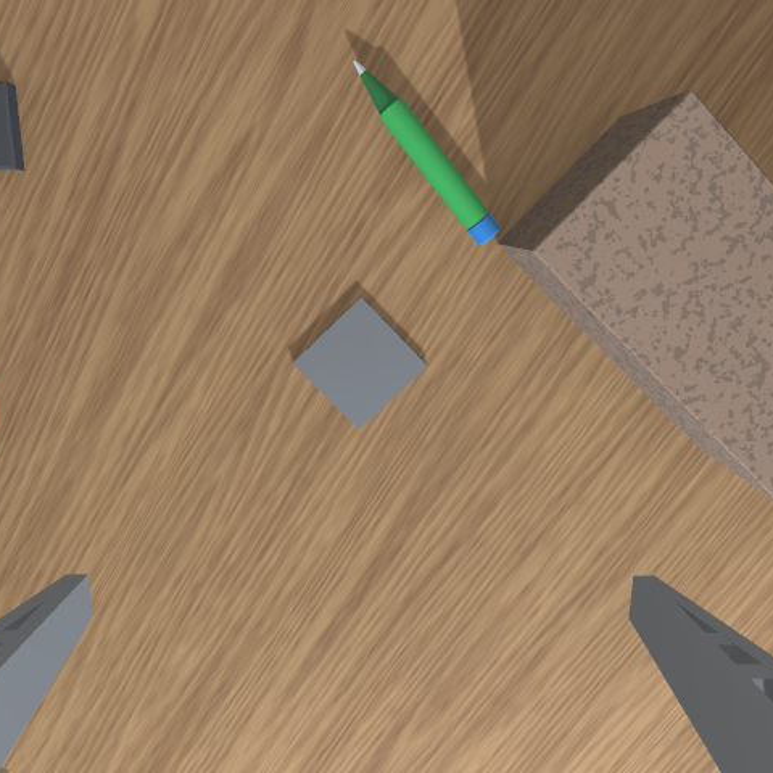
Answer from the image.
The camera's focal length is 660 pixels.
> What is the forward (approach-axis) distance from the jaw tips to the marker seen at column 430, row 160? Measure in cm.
Depth-wise, along the approach, the marker seen at column 430, row 160 lies in front of the fingers by 22.8 cm.
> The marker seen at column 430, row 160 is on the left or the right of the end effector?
To center on the marker seen at column 430, row 160, the arm must translate right.
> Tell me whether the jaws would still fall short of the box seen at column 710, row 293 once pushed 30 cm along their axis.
No.
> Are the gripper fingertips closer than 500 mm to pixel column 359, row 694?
Yes.
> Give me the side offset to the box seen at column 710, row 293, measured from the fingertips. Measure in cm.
Seen from the wrist camera, the box seen at column 710, row 293 is offset from the fingertips by 14.7 cm to the right.
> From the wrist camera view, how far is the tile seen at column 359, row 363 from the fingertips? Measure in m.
From the fingertips, the distance to the tile seen at column 359, row 363 comes to 0.240 m.
